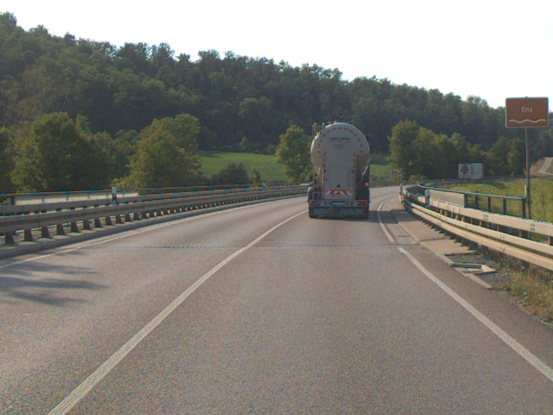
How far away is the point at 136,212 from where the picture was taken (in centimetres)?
3529

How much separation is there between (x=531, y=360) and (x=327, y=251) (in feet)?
41.4

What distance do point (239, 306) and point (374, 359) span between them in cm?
366

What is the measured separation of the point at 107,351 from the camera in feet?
29.0

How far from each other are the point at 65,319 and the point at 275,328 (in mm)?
2362

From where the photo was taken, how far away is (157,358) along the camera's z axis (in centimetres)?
838

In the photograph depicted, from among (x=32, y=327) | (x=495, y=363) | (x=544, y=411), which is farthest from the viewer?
(x=32, y=327)

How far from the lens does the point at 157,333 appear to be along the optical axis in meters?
9.68

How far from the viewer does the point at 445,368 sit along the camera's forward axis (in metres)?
8.04

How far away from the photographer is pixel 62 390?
7.10 metres

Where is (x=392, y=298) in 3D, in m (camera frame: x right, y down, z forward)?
(1.49, 1.11, 12.72)

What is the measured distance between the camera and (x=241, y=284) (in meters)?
14.2

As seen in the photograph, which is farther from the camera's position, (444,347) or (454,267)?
(454,267)

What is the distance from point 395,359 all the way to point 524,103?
13200 millimetres

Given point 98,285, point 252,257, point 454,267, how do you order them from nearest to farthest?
point 98,285, point 454,267, point 252,257

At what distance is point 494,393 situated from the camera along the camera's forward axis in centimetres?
718

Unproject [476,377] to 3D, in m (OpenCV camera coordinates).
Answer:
(1.55, 1.26, 7.65)

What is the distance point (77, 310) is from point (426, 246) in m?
13.0

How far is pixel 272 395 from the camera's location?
701 cm

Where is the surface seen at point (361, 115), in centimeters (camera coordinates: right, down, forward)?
(349, -359, 4011)

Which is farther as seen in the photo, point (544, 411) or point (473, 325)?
point (473, 325)

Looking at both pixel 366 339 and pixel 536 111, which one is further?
pixel 536 111

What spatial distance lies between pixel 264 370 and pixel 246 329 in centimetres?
215
